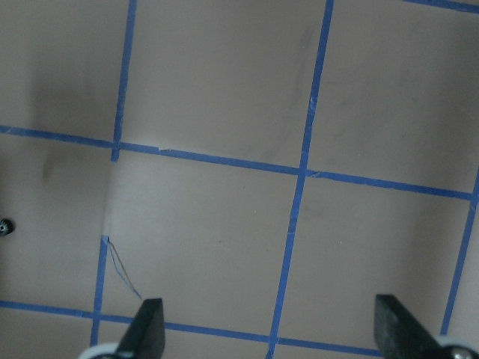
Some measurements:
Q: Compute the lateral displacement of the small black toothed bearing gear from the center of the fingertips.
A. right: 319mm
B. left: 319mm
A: B
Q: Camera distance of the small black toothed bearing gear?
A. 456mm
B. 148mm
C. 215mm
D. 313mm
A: A
